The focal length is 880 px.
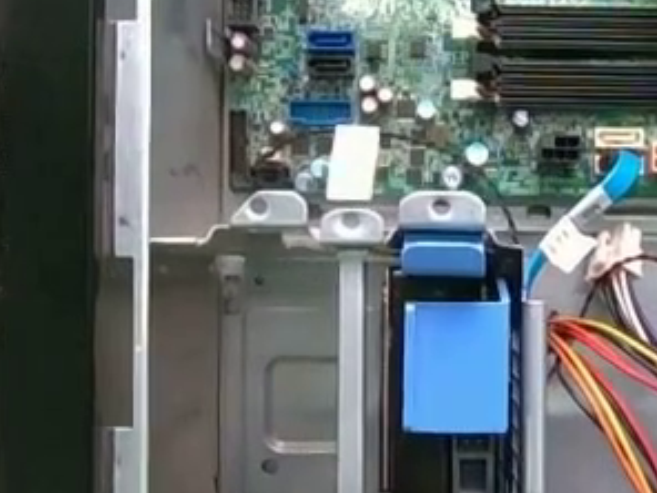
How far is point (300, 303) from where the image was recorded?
0.340 metres

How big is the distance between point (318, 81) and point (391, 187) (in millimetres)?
47

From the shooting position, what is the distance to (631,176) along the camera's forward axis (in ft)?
0.877

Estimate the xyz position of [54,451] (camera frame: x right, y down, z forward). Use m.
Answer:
(-0.050, 0.038, 0.170)

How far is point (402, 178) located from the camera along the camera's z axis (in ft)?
1.060

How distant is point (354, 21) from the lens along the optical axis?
32.6cm

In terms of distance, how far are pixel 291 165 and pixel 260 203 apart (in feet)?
0.477

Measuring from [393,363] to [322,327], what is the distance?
0.158 metres

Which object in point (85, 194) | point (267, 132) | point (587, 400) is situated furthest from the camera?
point (267, 132)

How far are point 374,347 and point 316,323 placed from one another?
154 mm

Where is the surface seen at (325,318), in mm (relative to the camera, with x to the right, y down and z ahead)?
(-1, 28, 339)

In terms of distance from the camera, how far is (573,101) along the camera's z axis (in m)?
0.308

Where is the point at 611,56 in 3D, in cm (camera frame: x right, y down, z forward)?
(10.3, -6.9, 31.0)

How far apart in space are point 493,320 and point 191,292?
0.146 metres

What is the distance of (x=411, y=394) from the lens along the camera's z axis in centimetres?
17.6

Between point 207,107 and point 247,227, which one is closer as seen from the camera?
point 247,227

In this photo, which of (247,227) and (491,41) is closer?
(247,227)

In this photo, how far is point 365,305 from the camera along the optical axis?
18.4cm

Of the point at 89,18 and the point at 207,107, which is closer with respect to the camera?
the point at 89,18

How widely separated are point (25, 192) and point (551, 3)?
0.216 meters

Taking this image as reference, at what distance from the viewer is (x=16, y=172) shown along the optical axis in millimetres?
172

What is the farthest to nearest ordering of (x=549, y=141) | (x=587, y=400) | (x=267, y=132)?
1. (x=267, y=132)
2. (x=549, y=141)
3. (x=587, y=400)

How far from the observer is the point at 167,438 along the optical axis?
0.884 ft
